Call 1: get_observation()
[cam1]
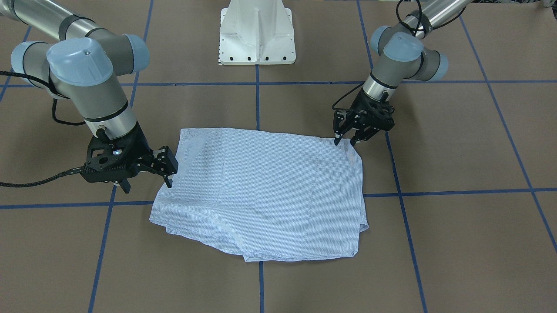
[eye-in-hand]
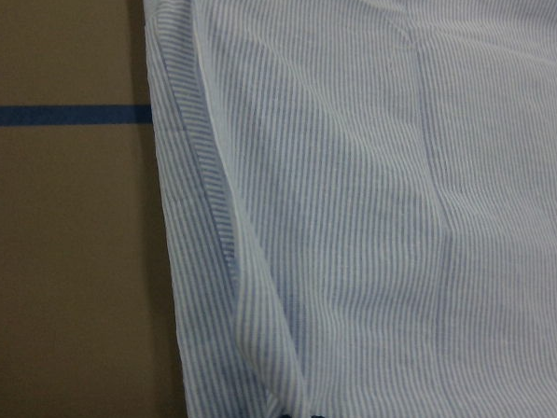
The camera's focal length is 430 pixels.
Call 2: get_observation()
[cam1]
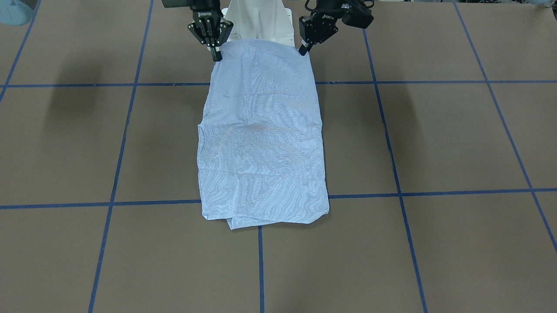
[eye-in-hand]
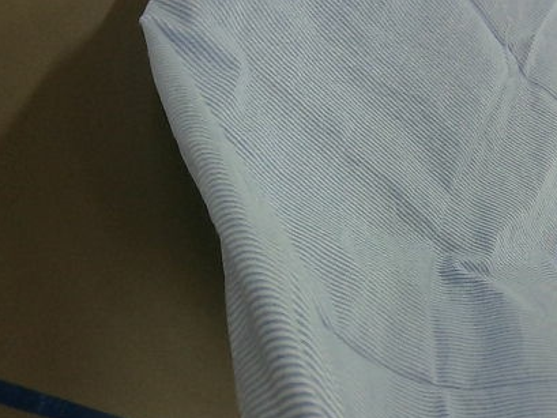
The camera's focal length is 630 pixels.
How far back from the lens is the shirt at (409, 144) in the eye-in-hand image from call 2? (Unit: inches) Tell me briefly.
The camera is 14.6in from the shirt at (409, 144) in the eye-in-hand image from call 2.
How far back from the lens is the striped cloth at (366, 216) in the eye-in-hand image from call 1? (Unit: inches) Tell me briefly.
About 7.7in from the camera.
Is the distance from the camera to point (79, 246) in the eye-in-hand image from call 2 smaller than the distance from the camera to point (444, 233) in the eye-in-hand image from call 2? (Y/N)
Y
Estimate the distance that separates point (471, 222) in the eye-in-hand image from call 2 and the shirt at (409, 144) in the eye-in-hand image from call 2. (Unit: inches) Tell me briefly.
Estimated: 2.6in.
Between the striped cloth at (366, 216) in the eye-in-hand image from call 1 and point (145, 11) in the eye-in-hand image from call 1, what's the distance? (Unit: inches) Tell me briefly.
Approximately 5.6in.
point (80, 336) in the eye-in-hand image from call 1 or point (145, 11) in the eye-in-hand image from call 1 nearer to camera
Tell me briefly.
It's point (80, 336) in the eye-in-hand image from call 1.
